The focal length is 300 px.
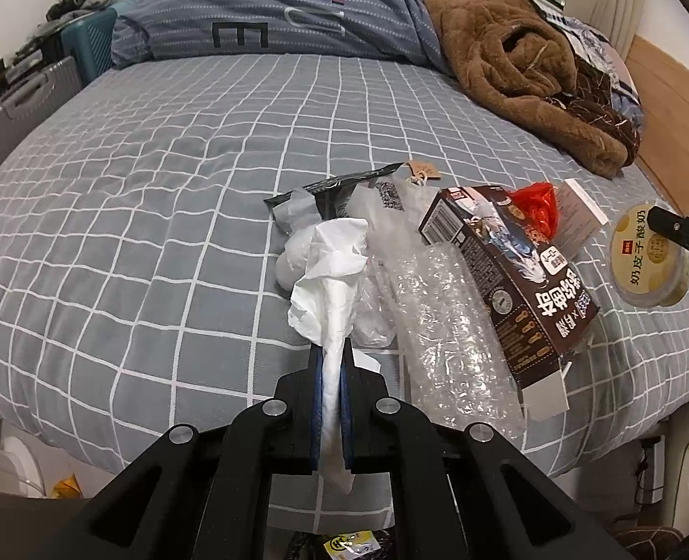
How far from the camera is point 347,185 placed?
0.23 meters

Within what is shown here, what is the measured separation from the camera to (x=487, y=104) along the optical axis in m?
0.54

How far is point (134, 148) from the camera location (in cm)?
29.8

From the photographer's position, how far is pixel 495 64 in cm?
50.6

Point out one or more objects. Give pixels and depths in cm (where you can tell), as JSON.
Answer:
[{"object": "dark brown printed carton", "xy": [520, 282], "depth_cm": 17.7}, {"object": "grey checked bedsheet", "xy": [137, 204], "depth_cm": 24.0}, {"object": "clear plastic bag", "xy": [293, 258]}, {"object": "crumpled white paper tissue", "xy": [331, 277], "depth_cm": 11.5}]

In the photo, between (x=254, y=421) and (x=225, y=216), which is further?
(x=225, y=216)

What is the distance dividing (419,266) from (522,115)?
23.17 inches

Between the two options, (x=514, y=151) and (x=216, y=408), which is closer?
(x=216, y=408)

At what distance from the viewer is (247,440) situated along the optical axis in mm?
60

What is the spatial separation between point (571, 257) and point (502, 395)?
0.792ft

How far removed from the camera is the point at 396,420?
2.73 inches

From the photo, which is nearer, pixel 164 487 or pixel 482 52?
pixel 164 487

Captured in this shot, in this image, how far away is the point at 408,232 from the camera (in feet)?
0.76

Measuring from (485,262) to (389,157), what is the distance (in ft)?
0.64

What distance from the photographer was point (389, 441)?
66mm

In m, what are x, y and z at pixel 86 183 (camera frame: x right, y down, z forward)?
(-0.318, -0.122, 0.253)

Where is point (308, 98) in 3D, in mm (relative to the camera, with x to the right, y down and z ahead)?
(-56, -297, 422)

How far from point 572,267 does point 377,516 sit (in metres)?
0.33
